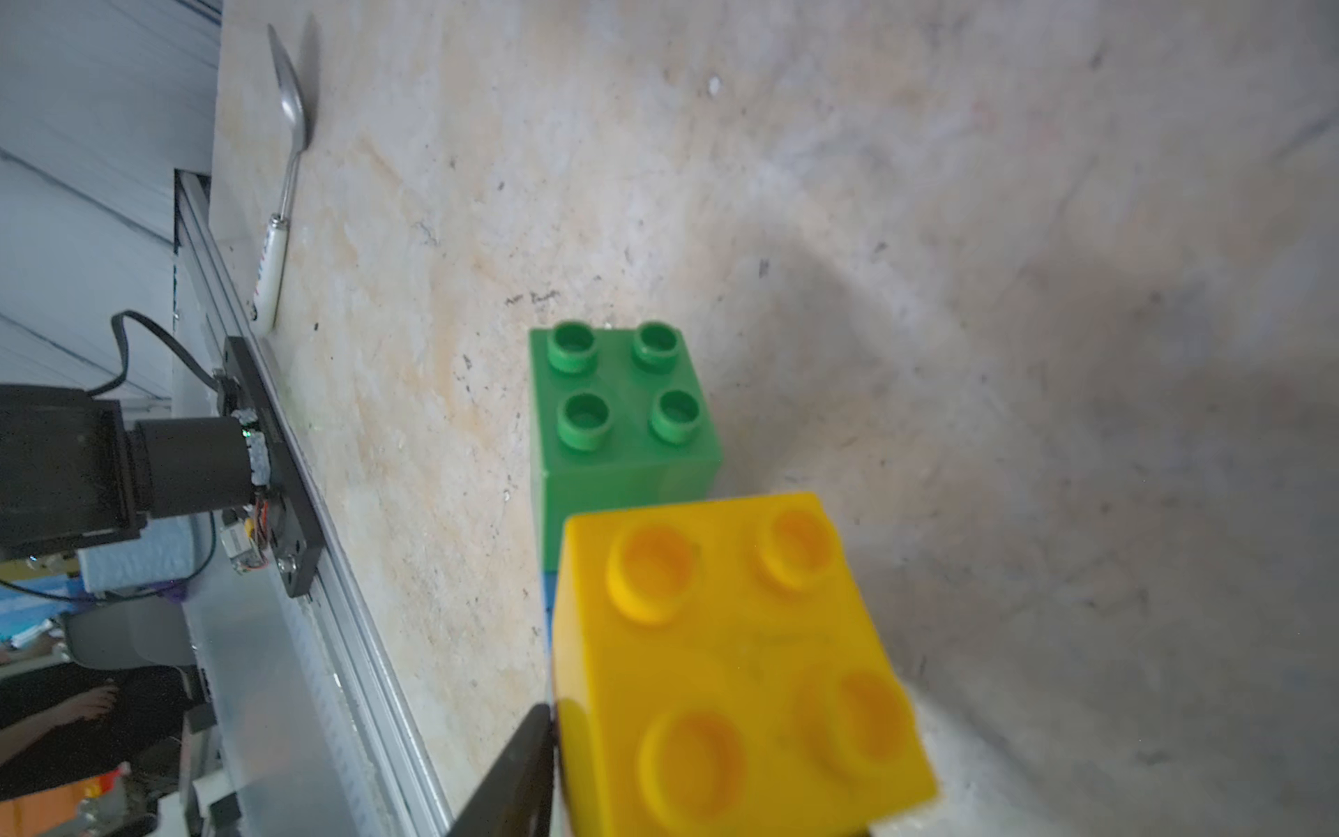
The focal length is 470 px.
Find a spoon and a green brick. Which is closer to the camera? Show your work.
Spoon: at (290, 94), depth ≈ 29.4 cm
Green brick: at (648, 416), depth ≈ 8.8 cm
Comparison: 8.8 < 29.4
Closer to the camera: green brick
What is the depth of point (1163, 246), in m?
0.104
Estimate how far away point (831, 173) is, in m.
0.137
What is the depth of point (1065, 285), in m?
0.118
